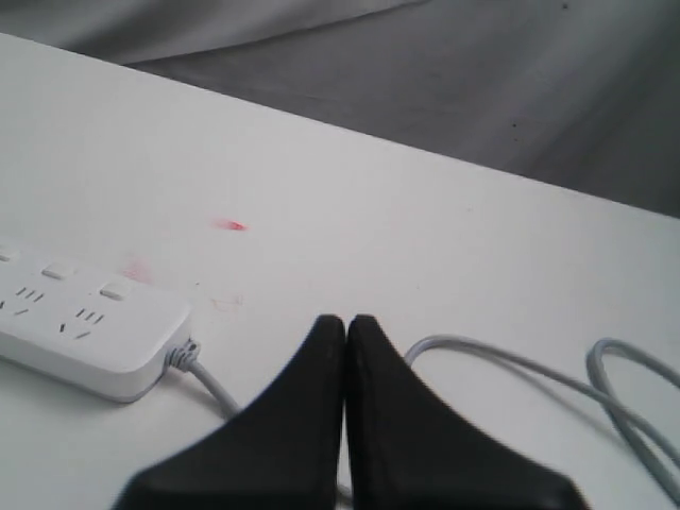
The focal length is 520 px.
1. Assuming the axes x right, y down, z forward, what is the location of the switch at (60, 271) in cm relative to the camera?
(-18.1, 2.6, 34.4)
2. from the fingertips to the power strip, what's the x, y, z offset in cm? axes are x right, y down, z forward.
(-14.3, 2.4, 19.0)
